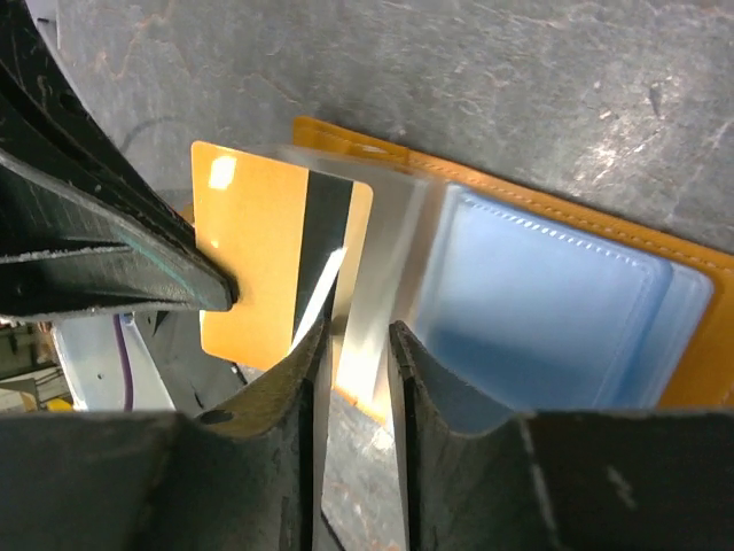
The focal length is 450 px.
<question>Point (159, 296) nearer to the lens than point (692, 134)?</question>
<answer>No</answer>
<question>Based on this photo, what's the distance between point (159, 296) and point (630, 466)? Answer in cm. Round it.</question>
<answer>15 cm</answer>
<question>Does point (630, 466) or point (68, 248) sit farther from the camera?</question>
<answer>Point (68, 248)</answer>
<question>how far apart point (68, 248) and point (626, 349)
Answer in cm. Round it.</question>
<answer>16 cm</answer>
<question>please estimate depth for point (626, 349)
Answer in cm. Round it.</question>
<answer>10 cm</answer>
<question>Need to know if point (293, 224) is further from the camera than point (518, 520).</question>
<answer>Yes</answer>
